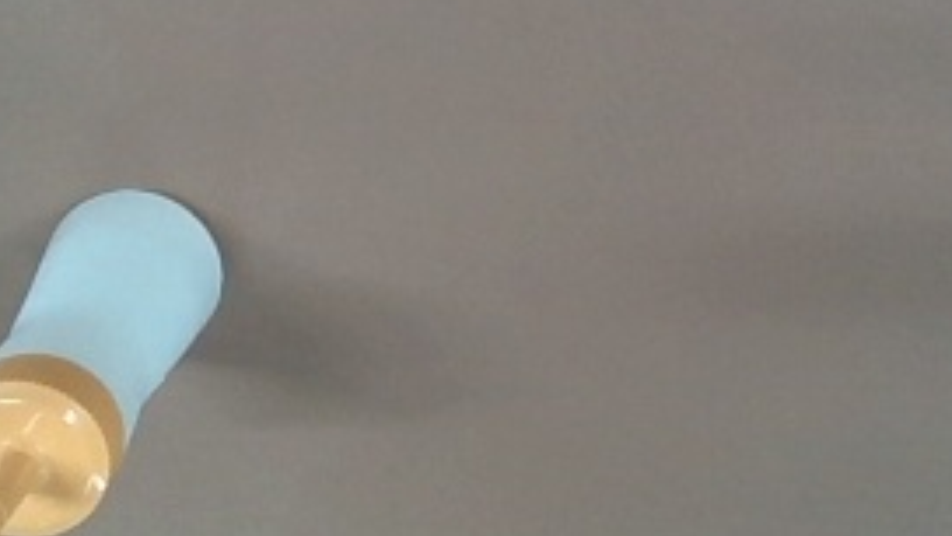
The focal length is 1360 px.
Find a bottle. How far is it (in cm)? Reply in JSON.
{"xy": [33, 443], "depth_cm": 39.7}
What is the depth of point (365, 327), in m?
0.558
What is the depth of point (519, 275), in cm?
55.2
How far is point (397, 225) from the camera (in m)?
0.546
